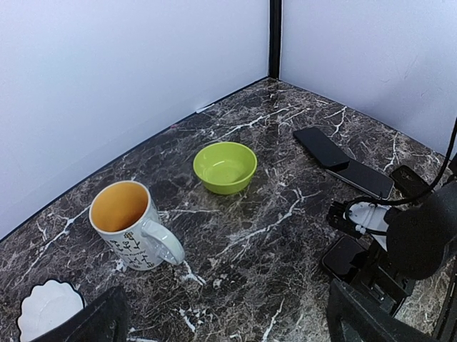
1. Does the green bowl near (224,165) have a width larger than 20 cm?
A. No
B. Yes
A
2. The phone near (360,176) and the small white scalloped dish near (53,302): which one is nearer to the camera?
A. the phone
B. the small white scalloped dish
B
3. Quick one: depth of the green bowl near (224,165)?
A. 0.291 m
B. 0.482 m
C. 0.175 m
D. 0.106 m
B
